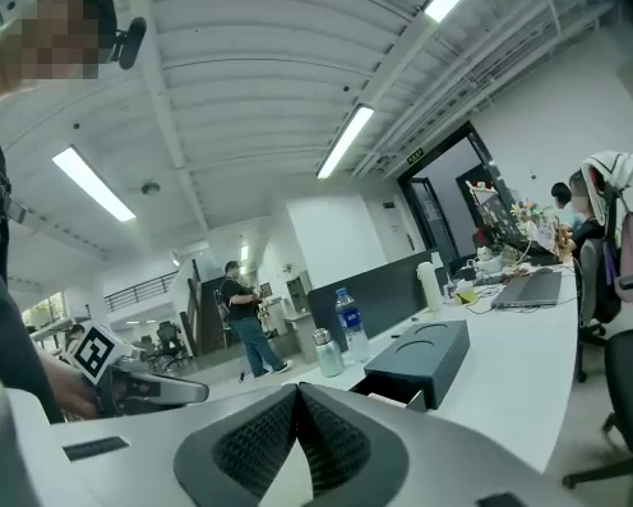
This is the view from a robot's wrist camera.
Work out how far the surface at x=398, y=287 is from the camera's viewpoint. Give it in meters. 0.7 m.
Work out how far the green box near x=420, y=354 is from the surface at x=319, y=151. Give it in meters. 3.0 m.
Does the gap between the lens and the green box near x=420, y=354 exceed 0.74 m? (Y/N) N.
